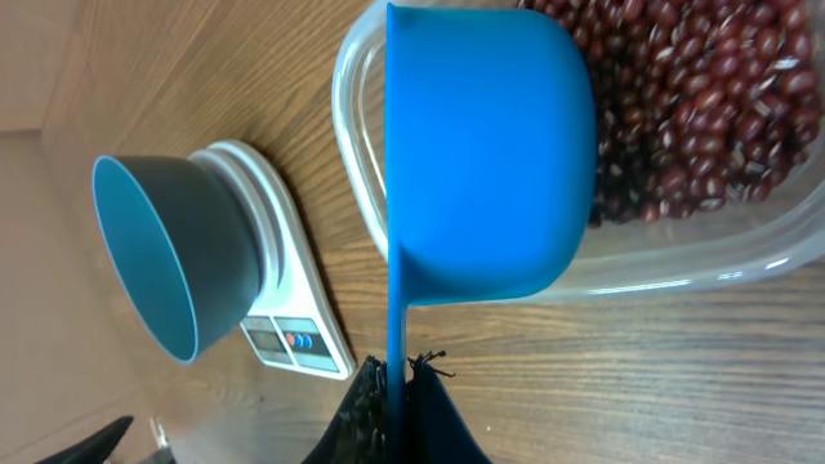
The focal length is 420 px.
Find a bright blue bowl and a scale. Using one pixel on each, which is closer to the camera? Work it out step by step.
Bright blue bowl: pixel (175, 231), depth: about 26.2 cm
Scale: pixel (290, 328), depth: about 37.0 cm
Compare the depths: 26.2 < 37.0
Answer: bright blue bowl
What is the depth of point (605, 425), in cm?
22.0
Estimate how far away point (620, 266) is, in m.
0.122
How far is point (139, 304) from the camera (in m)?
0.371
